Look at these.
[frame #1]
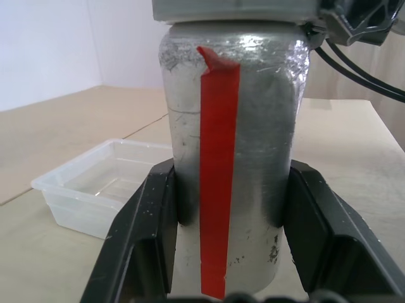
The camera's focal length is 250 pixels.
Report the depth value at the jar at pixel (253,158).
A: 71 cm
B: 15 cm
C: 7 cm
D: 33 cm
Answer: C: 7 cm
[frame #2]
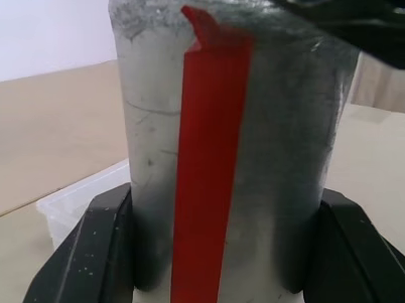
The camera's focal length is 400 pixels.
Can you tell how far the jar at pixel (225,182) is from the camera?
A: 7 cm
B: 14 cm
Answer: A: 7 cm
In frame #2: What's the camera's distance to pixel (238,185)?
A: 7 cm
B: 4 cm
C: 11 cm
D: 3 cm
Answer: A: 7 cm
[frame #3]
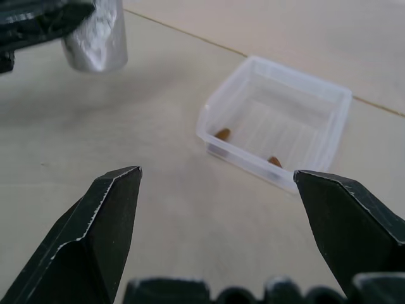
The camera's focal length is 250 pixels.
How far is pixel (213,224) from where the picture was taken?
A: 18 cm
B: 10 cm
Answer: A: 18 cm
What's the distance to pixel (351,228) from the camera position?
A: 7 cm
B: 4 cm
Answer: A: 7 cm
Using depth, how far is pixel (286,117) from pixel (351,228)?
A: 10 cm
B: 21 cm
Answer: B: 21 cm
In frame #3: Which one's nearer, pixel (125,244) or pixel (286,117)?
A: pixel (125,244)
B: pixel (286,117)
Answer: A: pixel (125,244)
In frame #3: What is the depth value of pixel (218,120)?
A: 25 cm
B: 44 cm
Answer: A: 25 cm
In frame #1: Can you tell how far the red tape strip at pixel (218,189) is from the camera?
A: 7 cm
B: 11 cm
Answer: A: 7 cm
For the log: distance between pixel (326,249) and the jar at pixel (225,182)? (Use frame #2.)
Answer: 3 cm
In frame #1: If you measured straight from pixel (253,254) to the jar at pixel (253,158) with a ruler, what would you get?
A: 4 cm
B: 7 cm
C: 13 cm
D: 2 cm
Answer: A: 4 cm
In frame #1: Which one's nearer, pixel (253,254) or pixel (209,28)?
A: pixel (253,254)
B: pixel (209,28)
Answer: B: pixel (209,28)
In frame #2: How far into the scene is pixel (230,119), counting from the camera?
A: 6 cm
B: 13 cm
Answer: A: 6 cm
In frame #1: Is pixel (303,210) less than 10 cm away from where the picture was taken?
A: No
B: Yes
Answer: B: Yes
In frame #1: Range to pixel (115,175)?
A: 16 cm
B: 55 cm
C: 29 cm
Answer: C: 29 cm
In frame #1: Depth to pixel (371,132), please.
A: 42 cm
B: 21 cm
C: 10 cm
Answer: A: 42 cm
